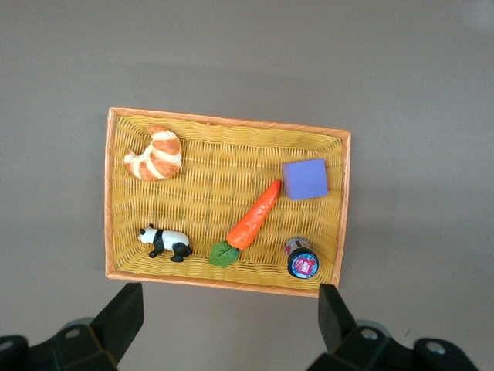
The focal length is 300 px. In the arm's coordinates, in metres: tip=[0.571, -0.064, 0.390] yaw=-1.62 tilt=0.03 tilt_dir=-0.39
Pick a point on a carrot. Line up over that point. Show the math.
Carrot: pixel (253, 222)
Spot straight below the gripper: (242, 210)
Error right in the image ≈ 0.020 m
Error up in the image ≈ -0.016 m
Image right, in the arm's axes = (cos(yaw), sin(yaw)) = (cos(-1.62), sin(-1.62)) = (-0.049, -0.999)
Image up, in the arm's axes = (-sin(yaw), cos(yaw)) = (0.999, -0.049)
Move = error right × image right + error up × image up = 0.020 × (-0.049, -0.999) + (-0.016) × (0.999, -0.049) = (-0.017, -0.019) m
Goal = tip + move = (0.571, -0.064) + (-0.017, -0.019) = (0.554, -0.083) m
Length of the move = √((-0.017)² + (-0.019)²) = 0.025 m
Lined up to begin with (within 0.02 m)? 0.025 ≥ 0.02, so no
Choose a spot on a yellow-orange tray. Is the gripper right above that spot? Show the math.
Yellow-orange tray: pixel (231, 283)
Spot straight below the gripper: (242, 210)
Error right in the image ≈ -0.020 m
Error up in the image ≈ -0.115 m
Image right, in the arm's axes = (cos(yaw), sin(yaw)) = (cos(-1.62), sin(-1.62)) = (-0.049, -0.999)
Image up, in the arm's axes = (-sin(yaw), cos(yaw)) = (0.999, -0.049)
Move = error right × image right + error up × image up = -0.020 × (-0.049, -0.999) + (-0.115) × (0.999, -0.049) = (-0.114, 0.026) m
Goal = tip + move = (0.571, -0.064) + (-0.114, 0.026) = (0.457, -0.038) m
Length of the move = √((-0.114)² + 0.026²) = 0.117 m
Lined up (within 0.02 m)? 0.117 ≥ 0.02, so no
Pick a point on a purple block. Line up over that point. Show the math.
Purple block: pixel (303, 178)
Spot straight below the gripper: (242, 210)
Error right in the image ≈ 0.101 m
Error up in the image ≈ 0.057 m
Image right, in the arm's axes = (cos(yaw), sin(yaw)) = (cos(-1.62), sin(-1.62)) = (-0.049, -0.999)
Image up, in the arm's axes = (-sin(yaw), cos(yaw)) = (0.999, -0.049)
Move = error right × image right + error up × image up = 0.101 × (-0.049, -0.999) + 0.057 × (0.999, -0.049) = (0.052, -0.104) m
Goal = tip + move = (0.571, -0.064) + (0.052, -0.104) = (0.623, -0.168) m
Length of the move = √(0.052² + (-0.104)²) = 0.116 m
Lined up to begin with (within 0.02 m)? 0.116 ≥ 0.02, so no
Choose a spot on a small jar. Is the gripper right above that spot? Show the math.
Small jar: pixel (302, 259)
Spot straight below the gripper: (242, 210)
Error right in the image ≈ 0.095 m
Error up in the image ≈ -0.069 m
Image right, in the arm's axes = (cos(yaw), sin(yaw)) = (cos(-1.62), sin(-1.62)) = (-0.049, -0.999)
Image up, in the arm's axes = (-sin(yaw), cos(yaw)) = (0.999, -0.049)
Move = error right × image right + error up × image up = 0.095 × (-0.049, -0.999) + (-0.069) × (0.999, -0.049) = (-0.074, -0.092) m
Goal = tip + move = (0.571, -0.064) + (-0.074, -0.092) = (0.497, -0.156) m
Length of the move = √((-0.074)² + (-0.092)²) = 0.118 m
Lined up (within 0.02 m)? 0.118 ≥ 0.02, so no
